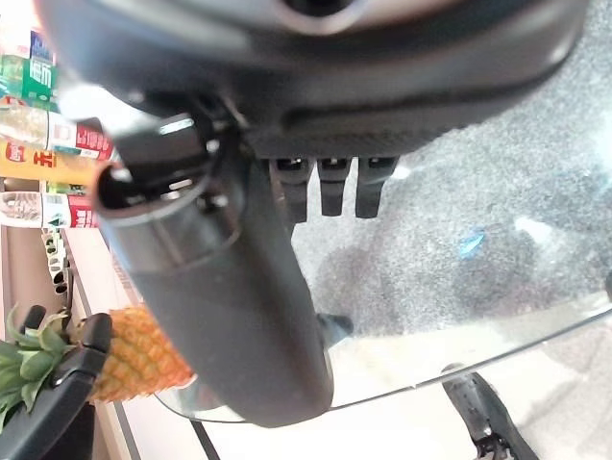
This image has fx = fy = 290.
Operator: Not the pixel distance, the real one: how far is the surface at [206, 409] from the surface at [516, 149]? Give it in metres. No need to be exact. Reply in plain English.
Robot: About 0.52 meters apart.
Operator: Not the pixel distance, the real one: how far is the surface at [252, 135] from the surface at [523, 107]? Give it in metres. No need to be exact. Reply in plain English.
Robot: About 0.47 meters apart.
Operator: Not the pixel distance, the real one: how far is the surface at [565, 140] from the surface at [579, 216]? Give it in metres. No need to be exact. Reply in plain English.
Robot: About 0.09 meters apart.
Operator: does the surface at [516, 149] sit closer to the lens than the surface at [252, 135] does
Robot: Nope
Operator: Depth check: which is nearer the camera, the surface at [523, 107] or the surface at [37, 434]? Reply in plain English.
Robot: Closer: the surface at [37, 434]
